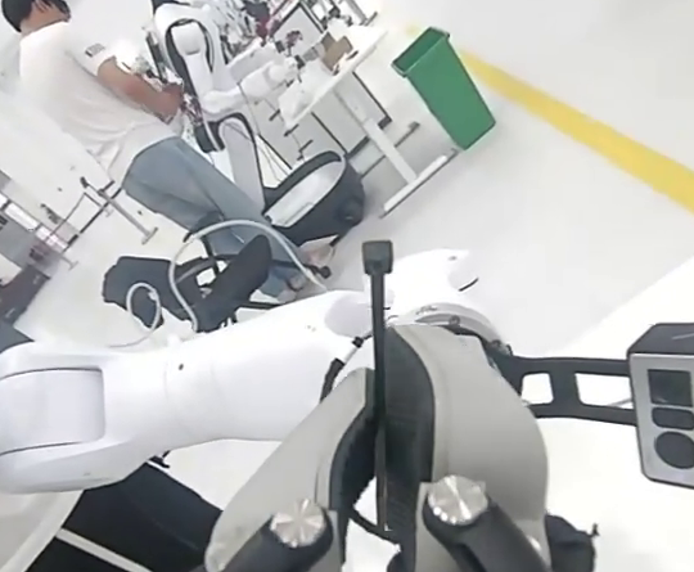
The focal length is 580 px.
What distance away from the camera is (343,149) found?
385.3cm

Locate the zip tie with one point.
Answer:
(379,327)

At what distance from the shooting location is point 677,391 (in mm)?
227

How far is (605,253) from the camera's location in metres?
1.705

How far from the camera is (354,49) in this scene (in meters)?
2.812

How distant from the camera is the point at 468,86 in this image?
2709 millimetres

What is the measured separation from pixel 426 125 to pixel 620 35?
1.101 metres

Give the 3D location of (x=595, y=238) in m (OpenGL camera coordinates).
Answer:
(0.783, 0.132, -1.781)

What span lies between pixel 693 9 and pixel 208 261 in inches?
87.29

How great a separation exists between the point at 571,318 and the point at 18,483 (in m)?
1.484

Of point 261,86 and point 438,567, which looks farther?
point 261,86

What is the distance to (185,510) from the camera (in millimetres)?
842

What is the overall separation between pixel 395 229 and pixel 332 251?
48.2 centimetres

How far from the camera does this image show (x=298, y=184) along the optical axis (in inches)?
124.97

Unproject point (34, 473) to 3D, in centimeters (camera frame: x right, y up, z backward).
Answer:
(-24.1, -14.9, -43.9)

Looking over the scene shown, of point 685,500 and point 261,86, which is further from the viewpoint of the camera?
point 261,86

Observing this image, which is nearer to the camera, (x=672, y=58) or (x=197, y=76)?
(x=672, y=58)

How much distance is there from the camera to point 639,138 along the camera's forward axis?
6.490 ft
